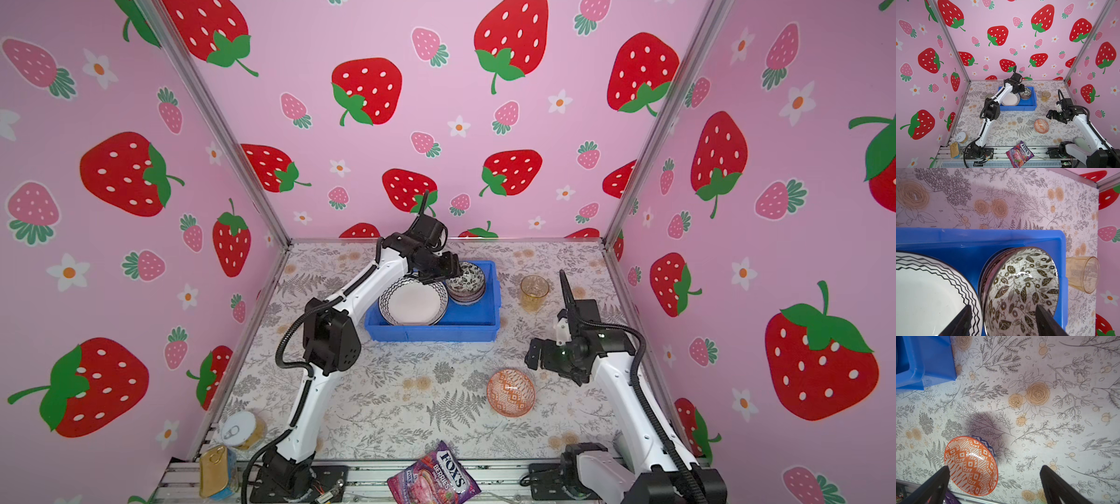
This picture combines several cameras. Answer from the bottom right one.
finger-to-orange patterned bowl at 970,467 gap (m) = 0.155
